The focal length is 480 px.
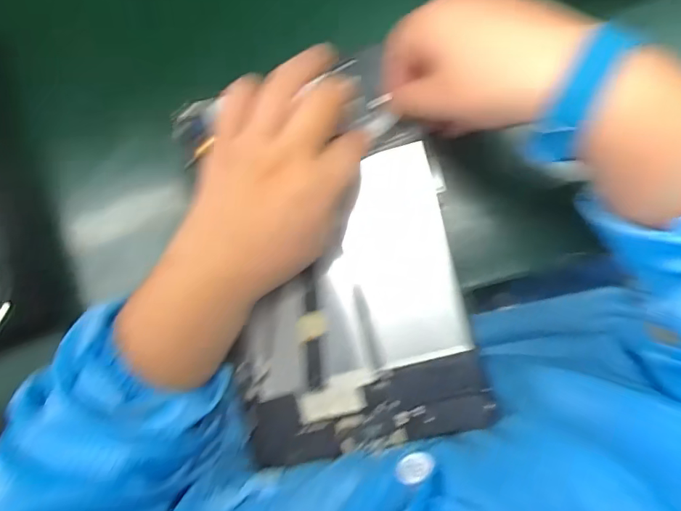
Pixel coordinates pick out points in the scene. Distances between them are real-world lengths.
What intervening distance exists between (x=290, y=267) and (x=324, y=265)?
32 millimetres

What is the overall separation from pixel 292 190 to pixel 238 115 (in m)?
0.047

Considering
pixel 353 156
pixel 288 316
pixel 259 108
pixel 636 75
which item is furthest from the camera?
pixel 288 316

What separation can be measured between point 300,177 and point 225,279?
70mm

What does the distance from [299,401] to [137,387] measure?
93 millimetres

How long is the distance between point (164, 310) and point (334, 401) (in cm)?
11.3

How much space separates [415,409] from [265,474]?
0.092 metres

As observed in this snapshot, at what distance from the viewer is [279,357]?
29.9 cm

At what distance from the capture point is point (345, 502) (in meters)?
0.240

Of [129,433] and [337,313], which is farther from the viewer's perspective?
[337,313]

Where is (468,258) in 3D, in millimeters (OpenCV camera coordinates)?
(79, 2, 298)

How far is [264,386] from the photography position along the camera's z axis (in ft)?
0.976

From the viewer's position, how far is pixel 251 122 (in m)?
0.241

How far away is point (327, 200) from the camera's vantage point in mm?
264

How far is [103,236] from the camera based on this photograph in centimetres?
42.0

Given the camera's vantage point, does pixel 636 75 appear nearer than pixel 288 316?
Yes

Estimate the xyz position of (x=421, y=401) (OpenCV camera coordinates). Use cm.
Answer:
(4.7, 8.5, 28.2)

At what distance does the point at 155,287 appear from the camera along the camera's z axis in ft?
0.855

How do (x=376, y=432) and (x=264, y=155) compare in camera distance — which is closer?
(x=264, y=155)

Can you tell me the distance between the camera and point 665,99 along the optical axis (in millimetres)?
207

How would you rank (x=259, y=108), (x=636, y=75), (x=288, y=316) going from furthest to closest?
(x=288, y=316), (x=259, y=108), (x=636, y=75)

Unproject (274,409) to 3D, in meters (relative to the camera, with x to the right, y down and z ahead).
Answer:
(-0.041, 0.095, 0.297)

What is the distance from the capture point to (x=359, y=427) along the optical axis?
28.6 cm
